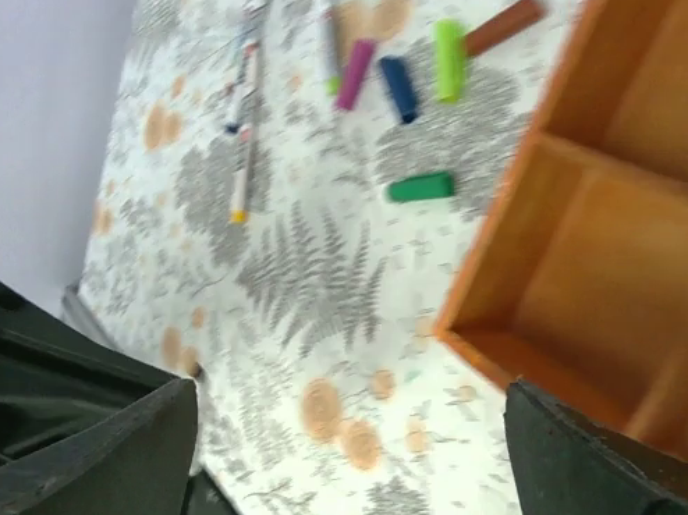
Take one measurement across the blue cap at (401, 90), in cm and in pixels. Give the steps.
Real size ≈ 4.1 cm
Opposite edges: (389, 56), (412, 122)
Size in pixels = sqrt((412 - 389)^2 + (122 - 56)^2) = 70 px
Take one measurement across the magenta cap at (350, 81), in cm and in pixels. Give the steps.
Real size ≈ 4.2 cm
Opposite edges: (341, 109), (366, 40)
Size in pixels = sqrt((366 - 341)^2 + (109 - 40)^2) = 73 px
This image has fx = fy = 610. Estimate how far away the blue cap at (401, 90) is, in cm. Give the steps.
Depth = focal length * real size / size in pixels = 610 * 4.1 / 70 = 35.7 cm
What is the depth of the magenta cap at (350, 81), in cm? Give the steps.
Depth = focal length * real size / size in pixels = 610 * 4.2 / 73 = 35.1 cm
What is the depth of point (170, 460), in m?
0.124
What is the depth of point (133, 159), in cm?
62.6
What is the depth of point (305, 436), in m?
0.390
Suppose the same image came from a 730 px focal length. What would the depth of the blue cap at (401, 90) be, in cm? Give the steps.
Depth = focal length * real size / size in pixels = 730 * 4.1 / 70 = 42.8 cm
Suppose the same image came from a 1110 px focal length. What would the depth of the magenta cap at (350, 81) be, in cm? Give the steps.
Depth = focal length * real size / size in pixels = 1110 * 4.2 / 73 = 63.9 cm
